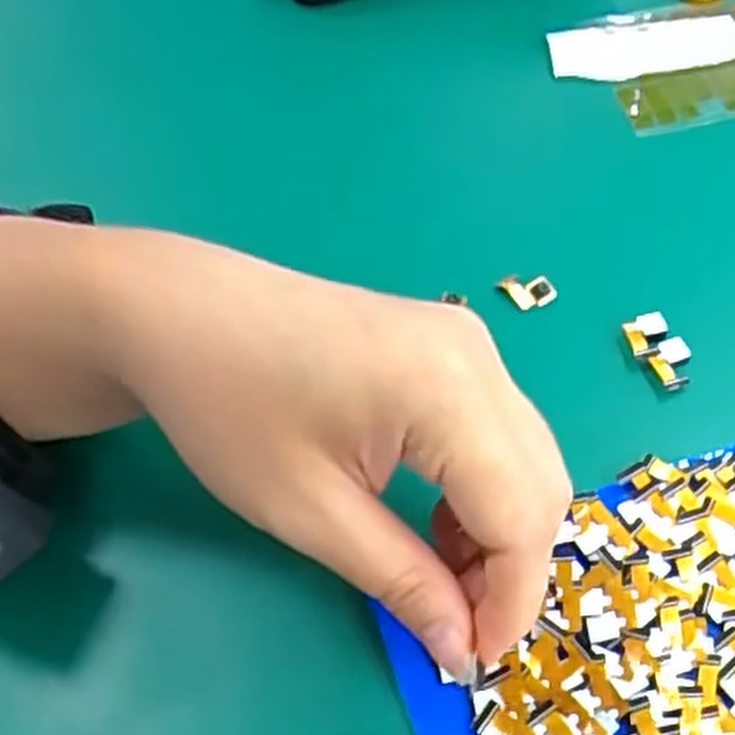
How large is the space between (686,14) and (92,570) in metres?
0.336

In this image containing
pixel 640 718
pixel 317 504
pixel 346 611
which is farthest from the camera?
pixel 346 611

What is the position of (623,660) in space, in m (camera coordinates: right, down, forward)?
(0.070, 0.080, 0.233)

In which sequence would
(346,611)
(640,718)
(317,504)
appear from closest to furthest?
(317,504) → (640,718) → (346,611)

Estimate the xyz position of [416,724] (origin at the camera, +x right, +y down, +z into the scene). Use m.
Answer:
(0.012, 0.095, 0.229)

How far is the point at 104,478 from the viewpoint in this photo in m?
0.275

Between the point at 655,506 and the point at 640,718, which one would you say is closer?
the point at 640,718

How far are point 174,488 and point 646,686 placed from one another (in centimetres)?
14.7

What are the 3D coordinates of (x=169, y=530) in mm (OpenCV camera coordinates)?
(-56, 48, 270)

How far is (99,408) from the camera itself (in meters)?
0.247

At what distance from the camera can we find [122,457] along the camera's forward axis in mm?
278

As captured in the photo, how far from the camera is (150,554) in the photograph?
0.267m

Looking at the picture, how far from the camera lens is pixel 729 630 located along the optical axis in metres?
0.236

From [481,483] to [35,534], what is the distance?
12.6cm

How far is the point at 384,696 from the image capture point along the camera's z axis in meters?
0.239

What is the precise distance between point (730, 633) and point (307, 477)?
129 millimetres

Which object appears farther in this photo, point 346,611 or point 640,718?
point 346,611

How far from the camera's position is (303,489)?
0.659 ft

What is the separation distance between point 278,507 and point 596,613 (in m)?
0.099

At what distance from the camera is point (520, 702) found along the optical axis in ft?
0.750

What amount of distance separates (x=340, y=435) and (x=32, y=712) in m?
0.125

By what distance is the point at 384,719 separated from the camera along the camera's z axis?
235mm

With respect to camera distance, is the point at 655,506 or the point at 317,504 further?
the point at 655,506
